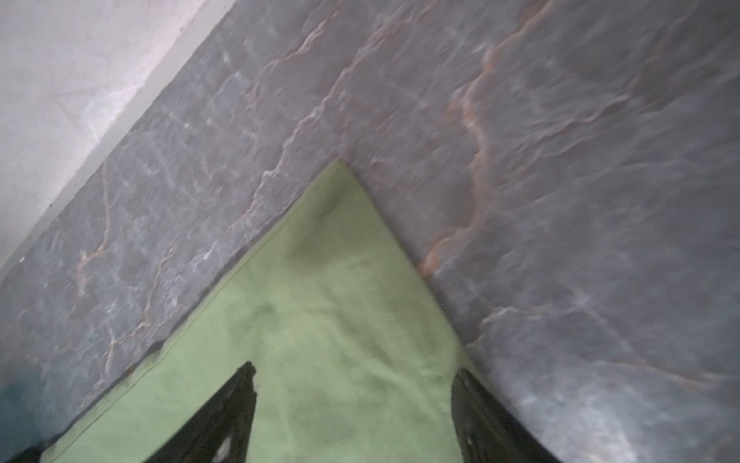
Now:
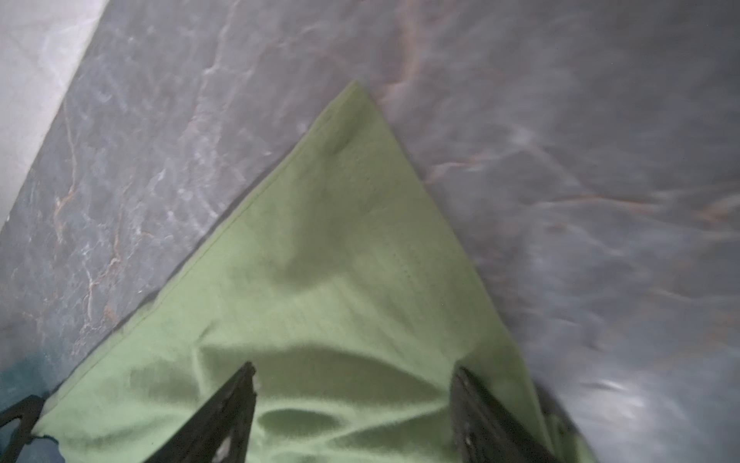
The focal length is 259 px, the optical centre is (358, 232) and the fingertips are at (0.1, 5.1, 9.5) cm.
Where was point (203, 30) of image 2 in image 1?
[266, 135]
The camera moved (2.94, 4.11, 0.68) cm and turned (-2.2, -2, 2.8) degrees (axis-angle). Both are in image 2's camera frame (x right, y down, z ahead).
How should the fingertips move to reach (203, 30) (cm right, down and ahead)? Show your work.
Match in image 1: (266, 135)
Lens distortion: small
Without the rotation = (266, 135) rotated by (2.2, 2, -2.8) degrees = (270, 129)
Parallax in y = 129 − 30 = 99 px
Pixels from centre = 129 − 232 = -103 px
Depth = (focal length × move down − pixels from centre × move ahead) ÷ parallax = (259 × 4.11 − (-103) × 0.68) ÷ 99 = (1064.49 − (-70.04)) ÷ 99 = 1134.53 ÷ 99 = 11.5 cm
Right of the camera ≈ -6.9 cm
Down from the camera ≈ -8.4 cm
From the fingertips = (right, down, depth) − fingertips = (-6.9, -8.4, 11.5) − (0.1, 5.1, 9.5) = (-7.0, -13.5, 2.0) cm
Would closing now pinch that exact spot? no
